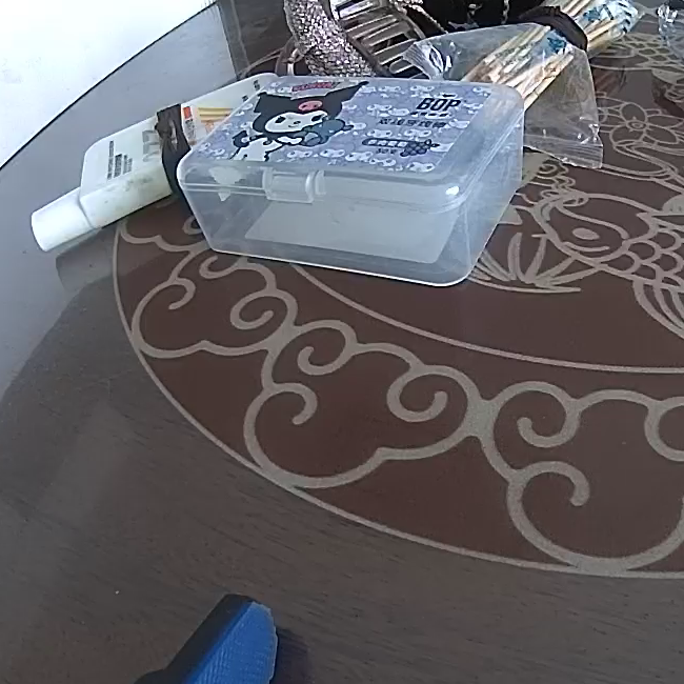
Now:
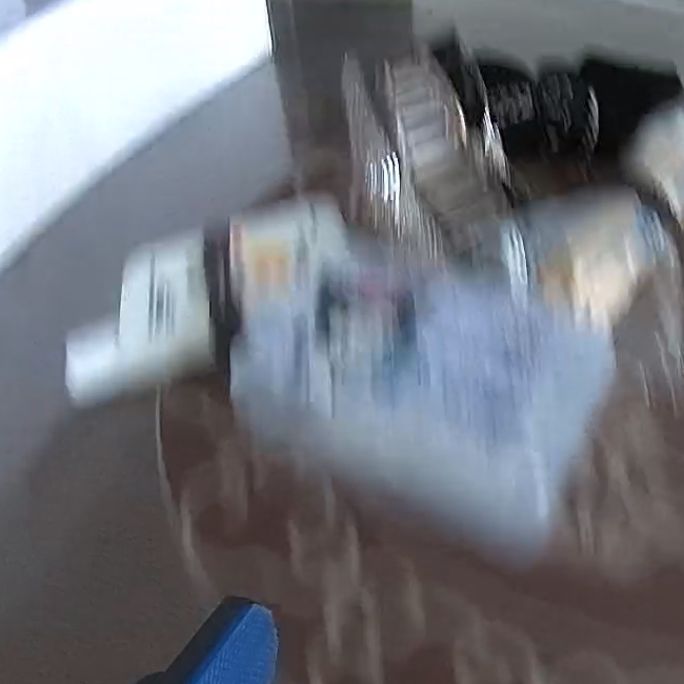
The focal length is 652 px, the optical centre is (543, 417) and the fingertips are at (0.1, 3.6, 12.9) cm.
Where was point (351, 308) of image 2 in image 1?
[286, 109]
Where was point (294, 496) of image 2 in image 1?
[237, 281]
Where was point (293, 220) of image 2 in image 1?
[236, 88]
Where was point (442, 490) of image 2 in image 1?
[372, 240]
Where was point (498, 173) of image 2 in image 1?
[416, 9]
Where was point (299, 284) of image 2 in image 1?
[239, 114]
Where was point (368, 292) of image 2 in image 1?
[300, 98]
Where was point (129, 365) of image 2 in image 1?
[89, 206]
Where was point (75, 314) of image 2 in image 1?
[41, 204]
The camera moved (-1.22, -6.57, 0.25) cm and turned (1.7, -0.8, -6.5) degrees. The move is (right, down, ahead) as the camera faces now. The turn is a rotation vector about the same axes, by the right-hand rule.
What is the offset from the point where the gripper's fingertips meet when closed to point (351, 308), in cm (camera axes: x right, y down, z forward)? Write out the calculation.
In image 1: (286, 109)
Lens distortion: too large to triangulate
Depth ≈ 16.7 cm
Right of the camera ≈ -5.1 cm
Down from the camera ≈ -2.9 cm
Offset = (right, down, depth) - fingertips = (-5.1, -2.9, 16.7) - (0.1, 3.6, 12.9) = (-5.2, -6.5, 3.8) cm
Between the fingers? no
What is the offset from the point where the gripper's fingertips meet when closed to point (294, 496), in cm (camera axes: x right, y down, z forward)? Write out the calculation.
In image 1: (237, 281)
Lens distortion: too large to triangulate
Depth ≈ 17.0 cm
Right of the camera ≈ -6.9 cm
Down from the camera ≈ 2.2 cm
Offset = (right, down, depth) - fingertips = (-6.9, 2.2, 17.0) - (0.1, 3.6, 12.9) = (-7.0, -1.4, 4.1) cm
Between the fingers? no
